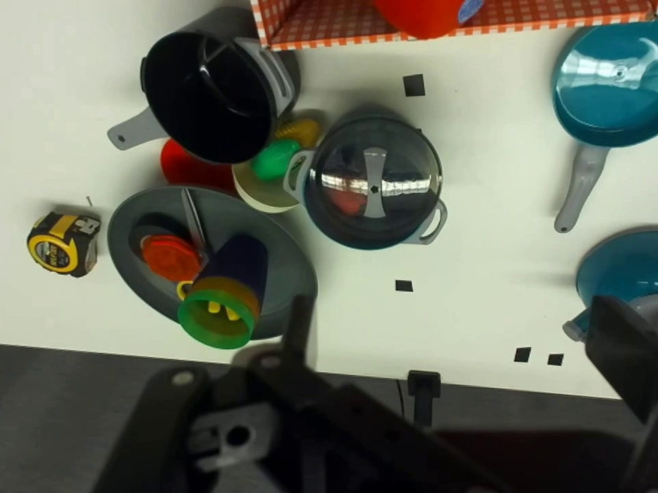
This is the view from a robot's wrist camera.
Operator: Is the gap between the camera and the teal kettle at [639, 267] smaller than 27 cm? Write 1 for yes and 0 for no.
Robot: 0
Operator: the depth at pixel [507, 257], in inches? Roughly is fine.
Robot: It's roughly 22 in from the lens.
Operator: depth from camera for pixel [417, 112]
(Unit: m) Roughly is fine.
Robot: Depth: 0.48 m.
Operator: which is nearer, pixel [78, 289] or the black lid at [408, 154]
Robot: The black lid at [408, 154] is closer.
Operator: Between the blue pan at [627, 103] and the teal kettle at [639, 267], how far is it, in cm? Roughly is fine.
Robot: It's about 17 cm.
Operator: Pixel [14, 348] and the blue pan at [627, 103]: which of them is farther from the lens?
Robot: It's pixel [14, 348].
